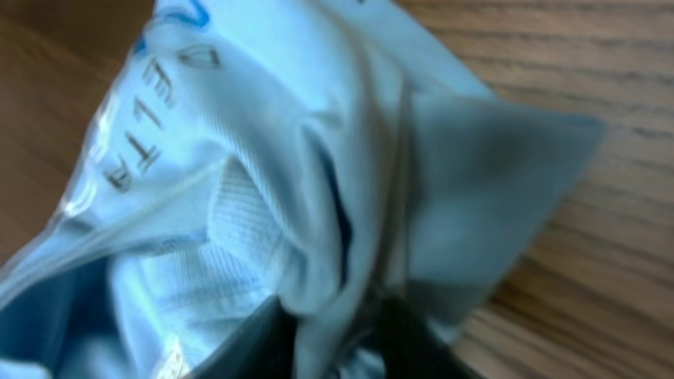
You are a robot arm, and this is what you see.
How far does the surface at 124,281 sit from the surface at 394,56?
A. 11.9 cm
B. 6.4 cm
C. 41.5 cm
D. 22.2 cm
=> A
How far does the surface at 430,28 sit from the surface at 171,307?
A. 12.4 cm
B. 6.5 cm
=> A
How much distance separates the camera from the surface at 171,307?
A. 10.8 cm
B. 3.5 cm
C. 6.2 cm
=> A
Please compute the straight-line distance between the surface at 115,300 and the surface at 144,186.
A. 4.3 cm
B. 1.2 cm
C. 2.3 cm
=> A
Range to the surface at 394,56?
A. 22.5 cm
B. 11.1 cm
=> B
Depth reading at the surface at 144,186?
A. 31.0 cm
B. 18.8 cm
C. 11.4 cm
D. 51.1 cm
=> C
Can you tell how far the surface at 412,128 is from the camera?
A. 10.2 cm
B. 16.6 cm
=> A
Say the depth of the surface at 430,28.
A. 6.7 cm
B. 11.3 cm
C. 4.0 cm
D. 2.3 cm
=> B
